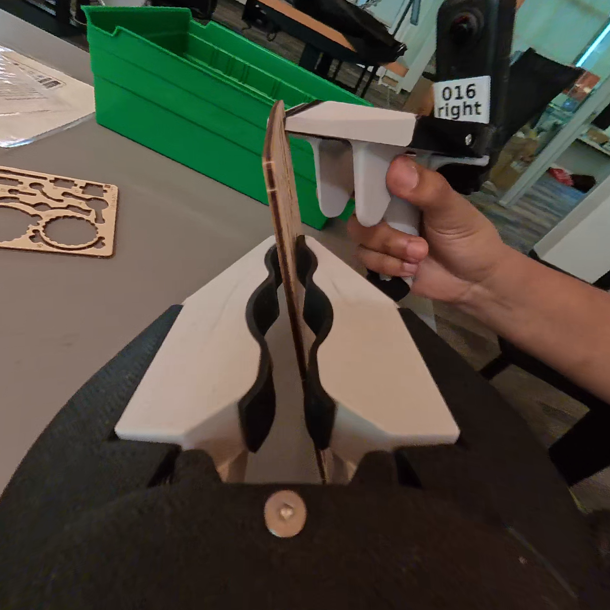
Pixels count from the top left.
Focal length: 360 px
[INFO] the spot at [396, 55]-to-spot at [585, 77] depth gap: 3.0 m
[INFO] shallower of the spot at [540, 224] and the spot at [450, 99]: the spot at [450, 99]
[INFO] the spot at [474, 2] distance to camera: 0.2 m
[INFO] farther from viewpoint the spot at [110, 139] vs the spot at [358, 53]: the spot at [358, 53]
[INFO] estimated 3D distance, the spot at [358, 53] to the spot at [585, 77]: 4.8 m
